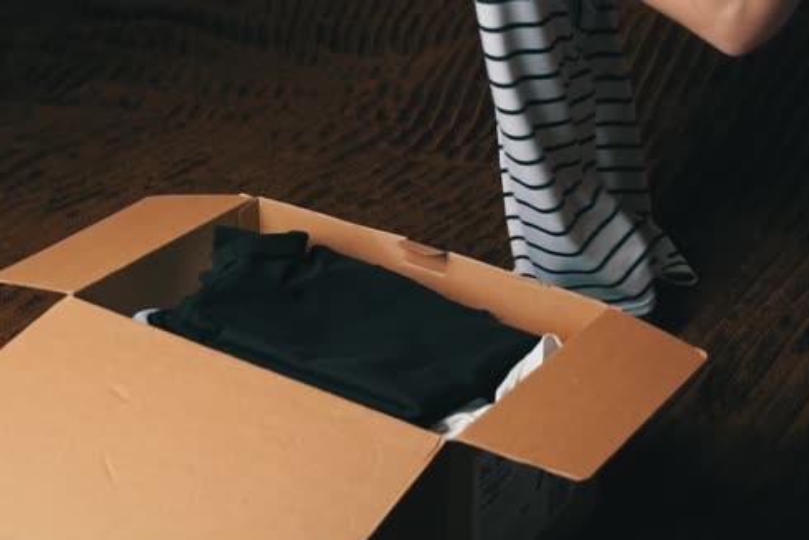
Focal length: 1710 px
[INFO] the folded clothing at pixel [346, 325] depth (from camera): 1.72 m
